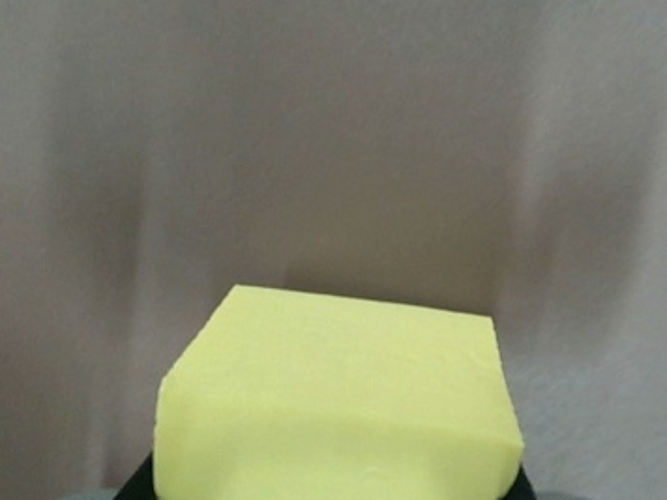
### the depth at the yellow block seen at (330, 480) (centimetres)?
12.1 cm from the camera.

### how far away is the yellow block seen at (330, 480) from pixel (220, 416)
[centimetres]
Looks like 2.1 cm.

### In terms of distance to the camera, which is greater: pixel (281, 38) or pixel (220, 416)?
Pixel (281, 38) is farther.

